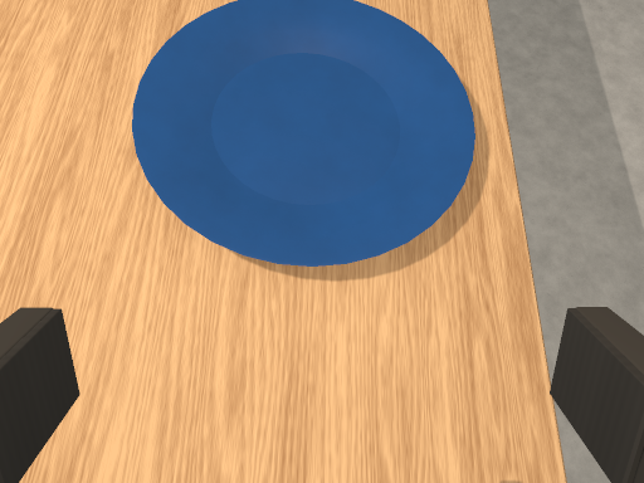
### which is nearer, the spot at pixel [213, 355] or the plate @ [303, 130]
That would be the spot at pixel [213, 355].

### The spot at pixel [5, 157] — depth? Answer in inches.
Around 13.6 inches.

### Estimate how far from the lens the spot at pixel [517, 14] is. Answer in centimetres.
I'd estimate 171.9 centimetres.

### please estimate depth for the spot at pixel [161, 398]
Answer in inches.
11.3 inches from the camera.

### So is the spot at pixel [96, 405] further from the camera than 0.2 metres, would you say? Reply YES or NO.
YES

